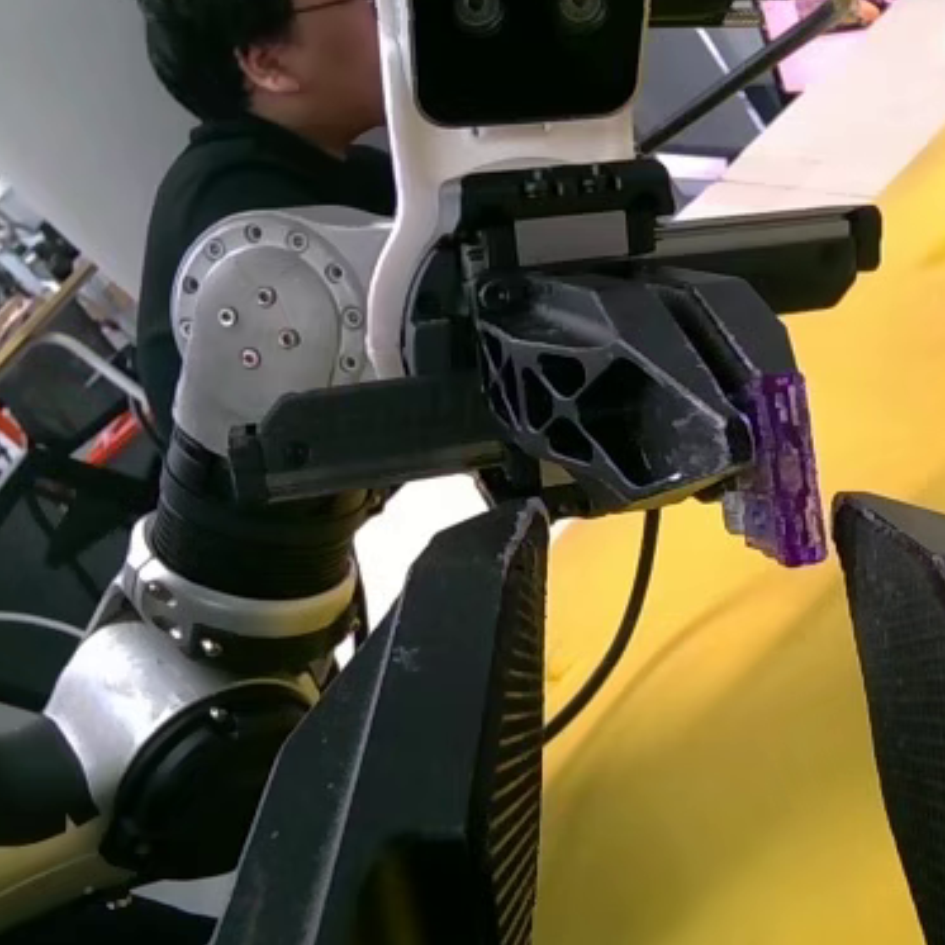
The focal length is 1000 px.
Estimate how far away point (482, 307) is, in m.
0.164
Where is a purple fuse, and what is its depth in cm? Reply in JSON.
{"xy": [773, 510], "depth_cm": 10.2}
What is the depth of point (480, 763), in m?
0.062
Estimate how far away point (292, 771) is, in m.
0.063
